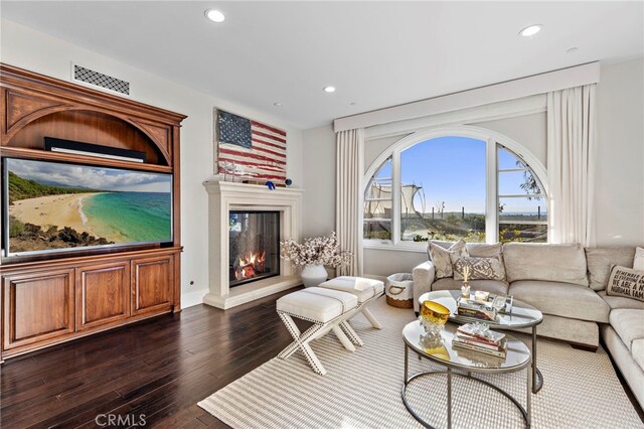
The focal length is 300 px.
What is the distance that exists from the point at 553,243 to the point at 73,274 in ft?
17.2

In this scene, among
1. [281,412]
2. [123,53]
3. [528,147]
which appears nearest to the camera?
[281,412]

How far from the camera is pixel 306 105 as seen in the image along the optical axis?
4.57 metres

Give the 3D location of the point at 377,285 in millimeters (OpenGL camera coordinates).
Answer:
(583, -741, -3125)

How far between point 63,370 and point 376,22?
3.85 m

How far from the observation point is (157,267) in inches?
139

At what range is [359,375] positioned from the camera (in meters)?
2.33

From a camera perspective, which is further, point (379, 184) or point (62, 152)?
point (379, 184)

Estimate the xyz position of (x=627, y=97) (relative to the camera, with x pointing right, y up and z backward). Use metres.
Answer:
(3.40, 1.31, -3.34)

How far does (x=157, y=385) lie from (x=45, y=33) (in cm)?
329

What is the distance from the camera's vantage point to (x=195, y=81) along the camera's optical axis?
3.76m

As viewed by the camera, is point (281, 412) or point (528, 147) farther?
point (528, 147)

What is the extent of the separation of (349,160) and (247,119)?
1820 mm

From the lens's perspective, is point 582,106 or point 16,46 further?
point 582,106

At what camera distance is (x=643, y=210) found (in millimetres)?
3277

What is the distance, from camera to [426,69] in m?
3.46

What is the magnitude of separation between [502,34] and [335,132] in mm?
2982

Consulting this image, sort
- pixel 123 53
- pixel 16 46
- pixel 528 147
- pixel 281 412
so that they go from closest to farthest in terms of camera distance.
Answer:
pixel 281 412, pixel 16 46, pixel 123 53, pixel 528 147

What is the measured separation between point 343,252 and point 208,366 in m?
3.05

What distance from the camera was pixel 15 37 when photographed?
263cm

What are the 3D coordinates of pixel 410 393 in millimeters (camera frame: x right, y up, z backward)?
(616, -1249, -2092)

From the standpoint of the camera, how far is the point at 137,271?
335cm

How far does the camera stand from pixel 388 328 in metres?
3.25
